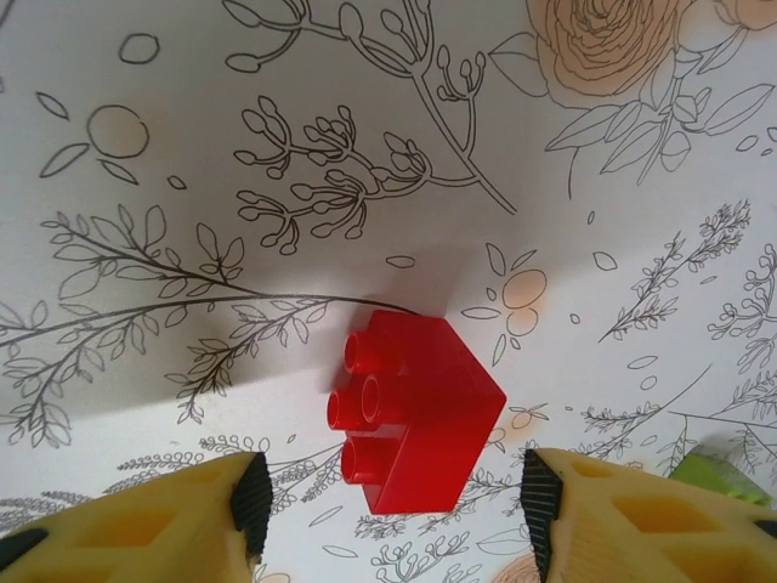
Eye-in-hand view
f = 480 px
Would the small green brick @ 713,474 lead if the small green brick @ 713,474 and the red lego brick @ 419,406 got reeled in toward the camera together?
no
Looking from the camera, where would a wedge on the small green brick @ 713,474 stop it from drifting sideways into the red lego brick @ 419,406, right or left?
left
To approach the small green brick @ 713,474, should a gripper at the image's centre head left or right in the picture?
right
